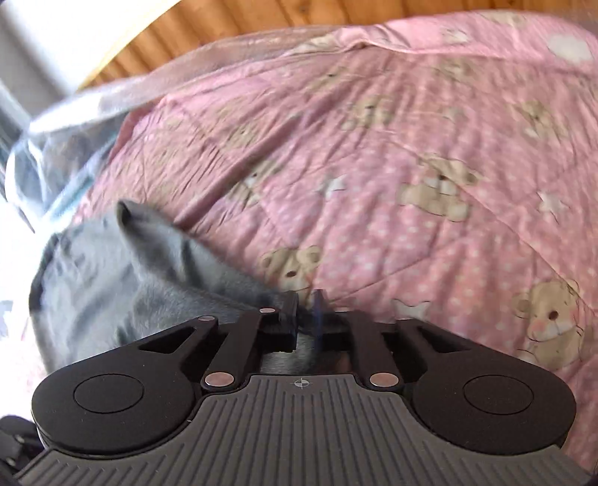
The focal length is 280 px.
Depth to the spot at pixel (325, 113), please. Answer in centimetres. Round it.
Roughly 28 centimetres from the viewpoint.
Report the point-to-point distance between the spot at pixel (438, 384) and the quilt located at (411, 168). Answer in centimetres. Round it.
18 centimetres
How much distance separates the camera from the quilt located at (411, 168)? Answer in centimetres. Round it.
That's 20 centimetres.
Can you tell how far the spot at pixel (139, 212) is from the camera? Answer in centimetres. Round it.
The spot at pixel (139, 212) sits about 29 centimetres away.
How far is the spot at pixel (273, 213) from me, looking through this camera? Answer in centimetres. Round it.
About 23 centimetres from the camera.
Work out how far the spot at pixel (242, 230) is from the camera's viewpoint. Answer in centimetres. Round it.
The depth is 23 centimetres.
